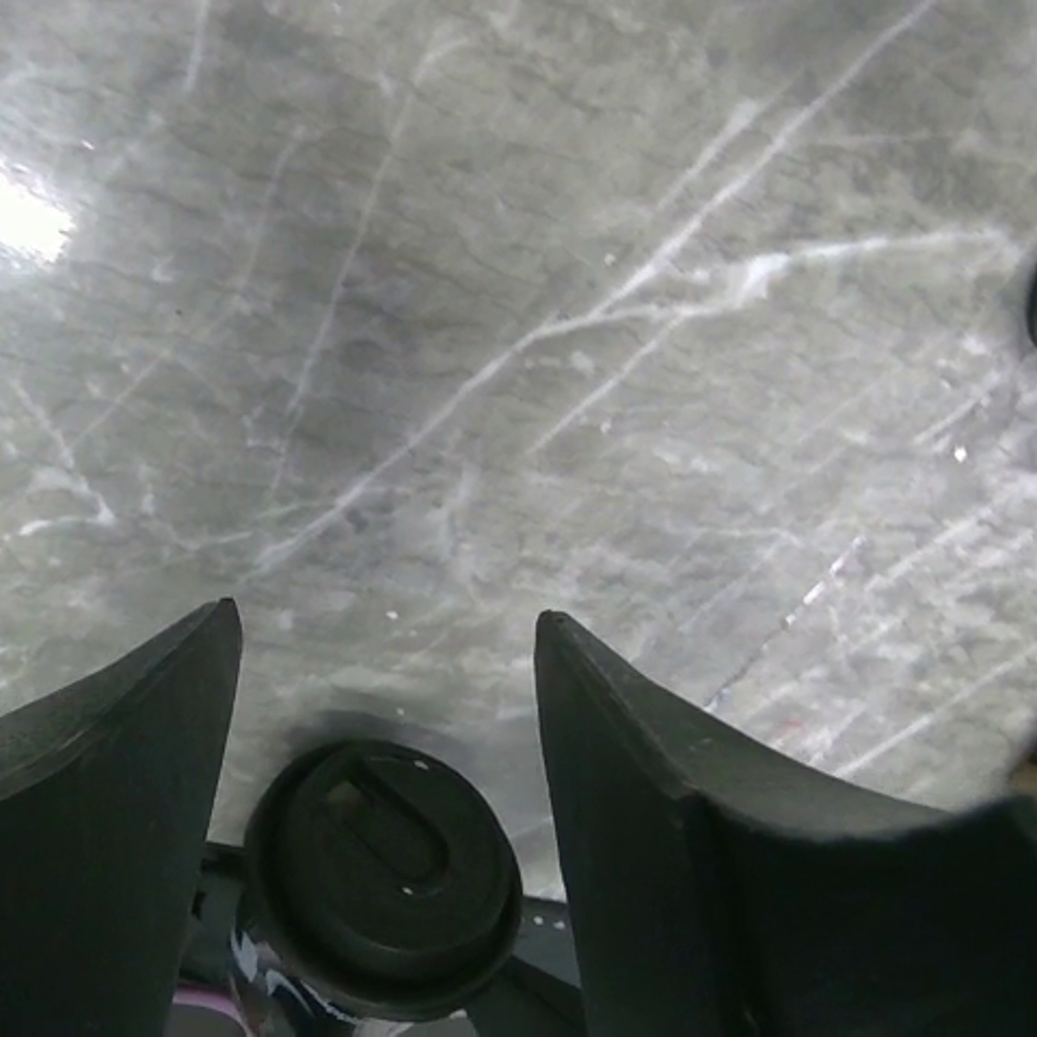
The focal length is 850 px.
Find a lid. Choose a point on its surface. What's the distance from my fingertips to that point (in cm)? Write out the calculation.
Where the fingertips would meet: at (384, 624), depth: about 14.9 cm
Lid: at (379, 876), depth: about 24.8 cm
Forward = object depth - fingertip depth = 24.8 - 14.9 = 9.9 cm
Right of the fingertips: about -0.6 cm
Down from the fingertips: about 8.6 cm
Total distance = sqrt(forward^2 + right^2 + down^2) = sqrt(9.9^2 + (-0.6)^2 + 8.6^2) = 13.1 cm
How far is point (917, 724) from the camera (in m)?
0.39
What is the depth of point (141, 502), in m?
0.23
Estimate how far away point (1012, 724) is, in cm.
40.8
